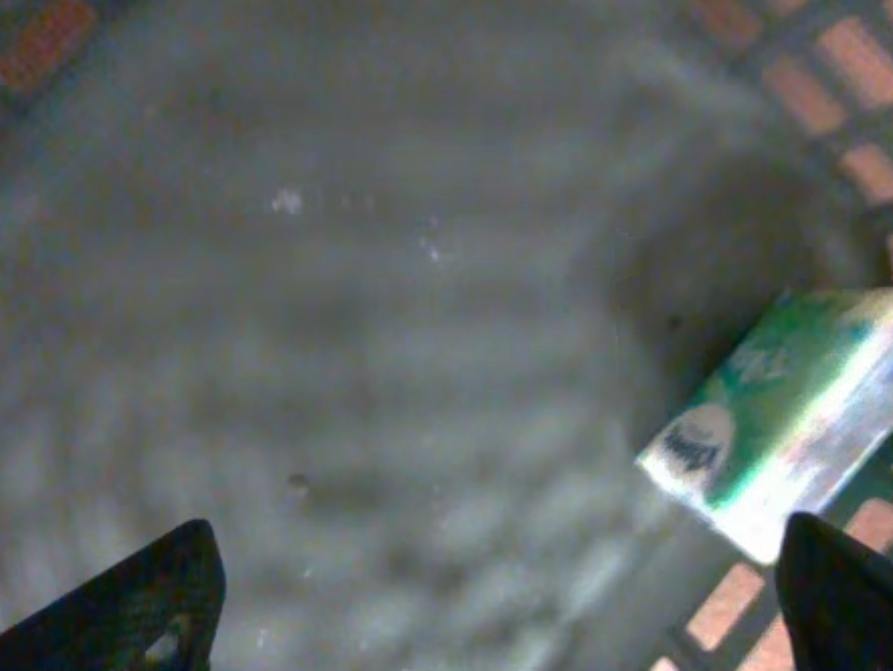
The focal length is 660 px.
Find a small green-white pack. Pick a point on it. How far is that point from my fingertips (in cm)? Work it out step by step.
Where the fingertips would meet: at (498, 552), depth ≈ 9.5 cm
Small green-white pack: at (782, 423), depth ≈ 16.2 cm
Ahead = object depth − fingertip depth = 16.2 − 9.5 = 6.7 cm
Right of the fingertips ≈ 7.0 cm
Down from the fingertips ≈ -0.8 cm
Distance = √(ahead² + right² + down²) = √(6.7² + 7.0² + (-0.8)²) = 9.7 cm
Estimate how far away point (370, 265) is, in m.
0.192
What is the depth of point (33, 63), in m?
0.154
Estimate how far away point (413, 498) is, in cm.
19.9
